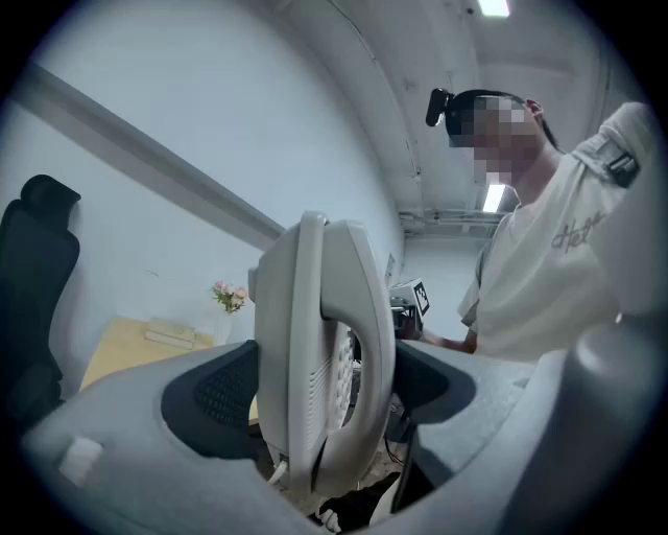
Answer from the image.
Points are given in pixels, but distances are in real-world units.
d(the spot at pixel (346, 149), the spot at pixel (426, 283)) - 2.63 m
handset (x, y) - (378, 355)
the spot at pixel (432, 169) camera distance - 1.74 m
